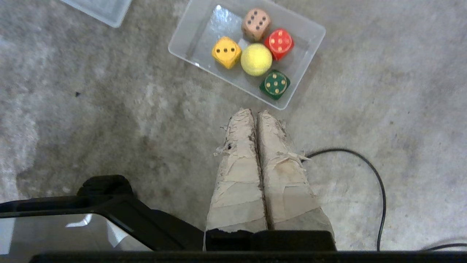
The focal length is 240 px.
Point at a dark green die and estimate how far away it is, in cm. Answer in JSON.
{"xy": [275, 84], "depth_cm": 47.4}
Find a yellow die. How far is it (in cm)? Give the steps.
Location: (226, 52)
Edges: (215, 43), (237, 60)
Size in pixels = √((237 - 215)² + (60 - 43)²) = 28 px
Real size ≈ 5.5 cm
Distance from the camera = focal length · real size / size in pixels = 240 · 5.5 / 28 = 47.1 cm
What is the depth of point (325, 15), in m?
0.508
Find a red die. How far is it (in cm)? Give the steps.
Location: (279, 44)
Edges: (269, 34), (288, 53)
Size in pixels = √((288 - 269)² + (53 - 34)²) = 27 px
Real size ≈ 5.2 cm
Distance from the camera = focal length · real size / size in pixels = 240 · 5.2 / 27 = 46.2 cm
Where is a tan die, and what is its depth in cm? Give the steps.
Location: (256, 24)
Edges: (245, 16), (266, 31)
Size in pixels = √((266 - 245)² + (31 - 16)²) = 26 px
Real size ≈ 5.3 cm
Distance from the camera = focal length · real size / size in pixels = 240 · 5.3 / 26 = 48.9 cm
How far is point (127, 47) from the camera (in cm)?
54.4
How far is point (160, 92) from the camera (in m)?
0.547
